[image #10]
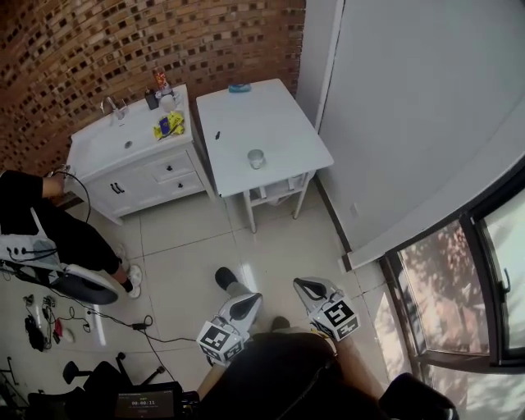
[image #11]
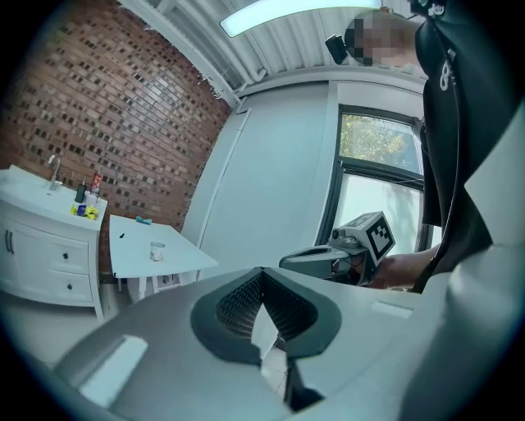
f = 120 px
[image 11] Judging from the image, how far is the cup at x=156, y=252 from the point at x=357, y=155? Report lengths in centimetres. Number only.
164.3
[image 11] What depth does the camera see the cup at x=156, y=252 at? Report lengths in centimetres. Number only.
47.0
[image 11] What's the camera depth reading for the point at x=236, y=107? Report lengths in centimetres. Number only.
149.4
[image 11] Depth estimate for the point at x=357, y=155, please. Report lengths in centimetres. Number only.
94.7
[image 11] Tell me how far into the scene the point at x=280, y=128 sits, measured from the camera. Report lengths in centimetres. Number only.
106.3
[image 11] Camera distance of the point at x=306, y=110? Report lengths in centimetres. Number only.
99.0
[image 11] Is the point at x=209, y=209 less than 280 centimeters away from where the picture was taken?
Yes.
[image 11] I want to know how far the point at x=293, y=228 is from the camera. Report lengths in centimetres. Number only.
82.1
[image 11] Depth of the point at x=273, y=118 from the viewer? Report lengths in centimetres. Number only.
113.1
